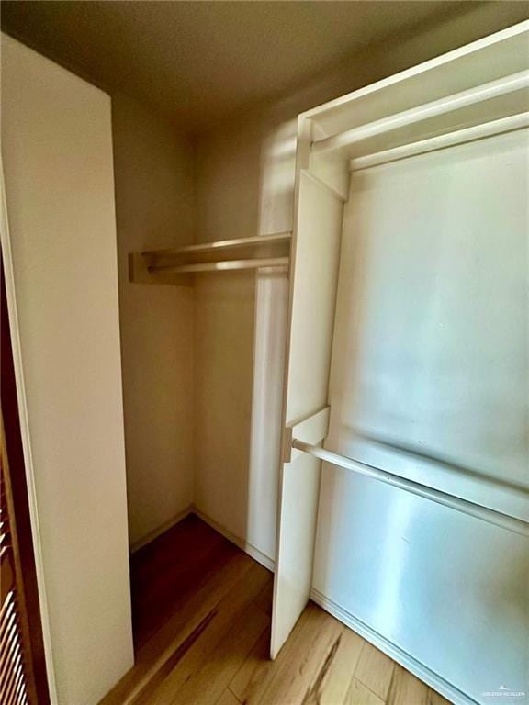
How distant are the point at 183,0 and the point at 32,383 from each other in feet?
4.51

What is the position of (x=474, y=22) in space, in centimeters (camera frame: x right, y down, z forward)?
(73, -115, 103)

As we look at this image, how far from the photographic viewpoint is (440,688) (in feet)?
4.25

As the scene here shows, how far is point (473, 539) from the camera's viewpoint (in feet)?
3.84

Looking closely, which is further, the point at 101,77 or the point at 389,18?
the point at 101,77

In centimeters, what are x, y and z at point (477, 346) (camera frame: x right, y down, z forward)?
(78, -2, 109)

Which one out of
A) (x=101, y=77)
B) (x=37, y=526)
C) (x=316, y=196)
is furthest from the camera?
(x=101, y=77)

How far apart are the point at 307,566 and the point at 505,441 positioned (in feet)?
3.88

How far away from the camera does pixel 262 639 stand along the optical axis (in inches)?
58.0

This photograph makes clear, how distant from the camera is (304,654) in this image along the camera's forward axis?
4.67ft

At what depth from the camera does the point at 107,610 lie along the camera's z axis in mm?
1203

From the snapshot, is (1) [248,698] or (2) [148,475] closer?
(1) [248,698]

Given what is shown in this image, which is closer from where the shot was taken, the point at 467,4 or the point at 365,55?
the point at 467,4

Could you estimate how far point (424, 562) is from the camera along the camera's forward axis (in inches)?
50.8

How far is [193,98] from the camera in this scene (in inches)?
60.7

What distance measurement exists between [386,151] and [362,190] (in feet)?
0.52

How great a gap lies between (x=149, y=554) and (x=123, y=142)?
98.0 inches

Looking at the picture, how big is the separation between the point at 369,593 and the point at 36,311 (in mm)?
1879

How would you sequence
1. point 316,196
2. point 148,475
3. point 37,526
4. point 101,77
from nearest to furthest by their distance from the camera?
point 37,526 → point 316,196 → point 101,77 → point 148,475

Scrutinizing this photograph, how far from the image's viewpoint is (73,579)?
3.51 ft

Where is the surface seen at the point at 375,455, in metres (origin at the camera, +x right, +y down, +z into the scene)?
(0.51, 0.47, 1.36)

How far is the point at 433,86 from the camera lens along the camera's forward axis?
94cm

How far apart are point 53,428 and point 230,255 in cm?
128
